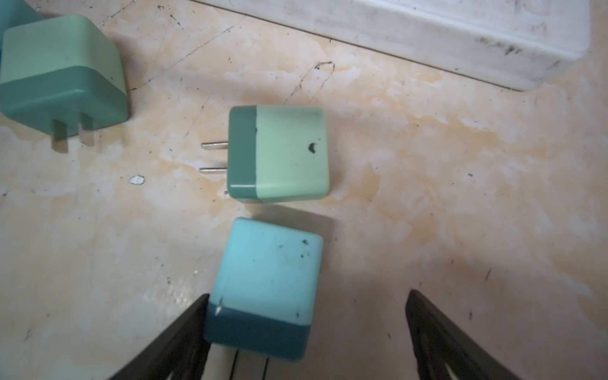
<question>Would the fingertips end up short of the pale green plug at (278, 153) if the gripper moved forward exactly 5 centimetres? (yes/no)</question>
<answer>no</answer>
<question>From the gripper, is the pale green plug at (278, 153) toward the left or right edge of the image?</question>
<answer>left</answer>
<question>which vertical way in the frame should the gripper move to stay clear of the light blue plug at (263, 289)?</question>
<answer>down</answer>
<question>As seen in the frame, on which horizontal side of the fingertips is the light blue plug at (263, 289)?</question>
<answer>left</answer>
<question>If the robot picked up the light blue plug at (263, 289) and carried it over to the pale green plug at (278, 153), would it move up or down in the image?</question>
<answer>up</answer>
